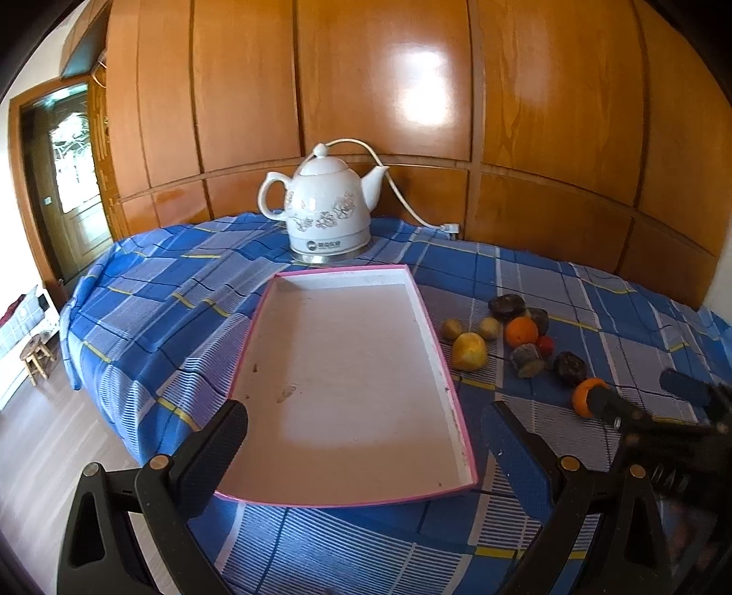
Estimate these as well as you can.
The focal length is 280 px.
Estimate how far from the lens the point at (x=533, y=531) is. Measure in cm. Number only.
13.7

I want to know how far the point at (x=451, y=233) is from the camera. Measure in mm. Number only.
552

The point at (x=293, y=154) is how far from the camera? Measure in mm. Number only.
587

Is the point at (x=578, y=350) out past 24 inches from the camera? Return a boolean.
False

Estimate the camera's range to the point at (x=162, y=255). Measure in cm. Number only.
60.3

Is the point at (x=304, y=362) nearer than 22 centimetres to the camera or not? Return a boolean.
False

